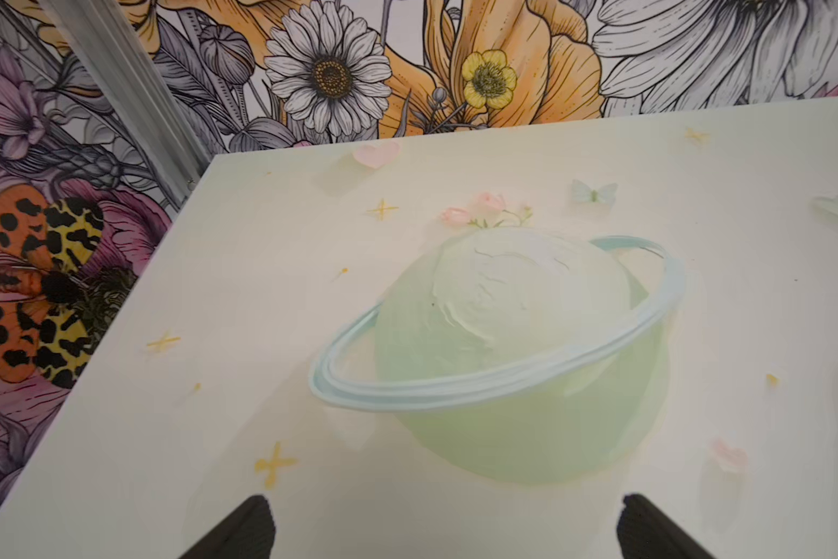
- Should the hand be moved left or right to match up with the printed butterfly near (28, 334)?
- Left
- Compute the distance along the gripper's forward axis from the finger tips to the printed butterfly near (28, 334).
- 15.4 cm
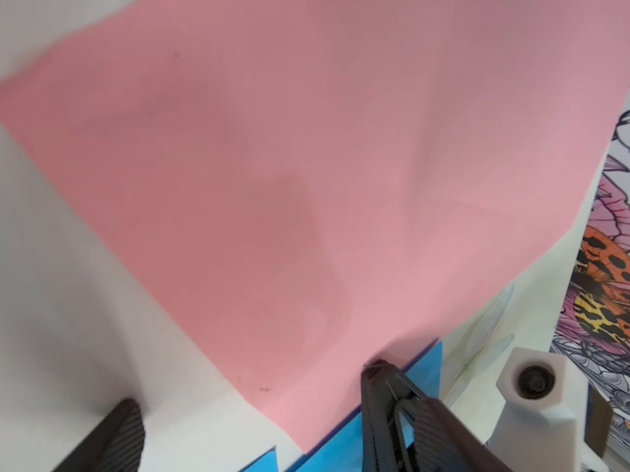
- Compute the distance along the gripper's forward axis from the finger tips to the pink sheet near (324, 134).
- 2.3 cm
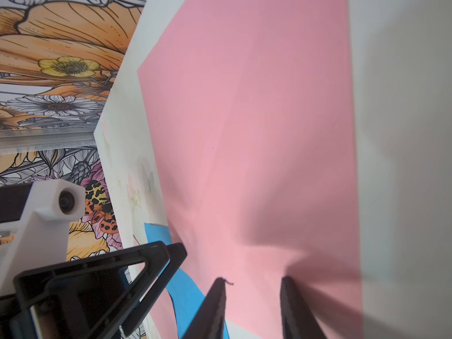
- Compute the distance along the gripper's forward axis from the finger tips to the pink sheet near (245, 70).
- 3.1 cm
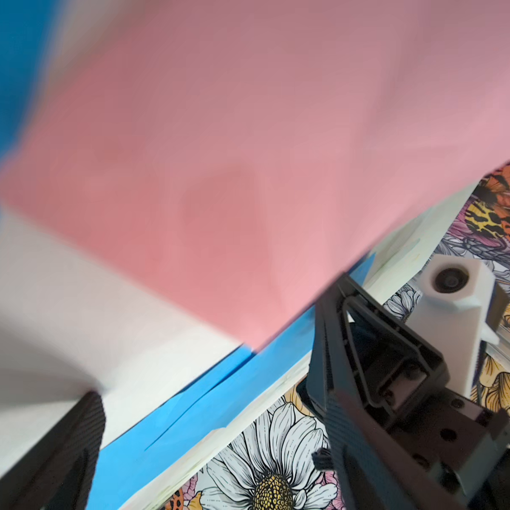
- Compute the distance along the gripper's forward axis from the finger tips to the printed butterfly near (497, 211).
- 23.4 cm
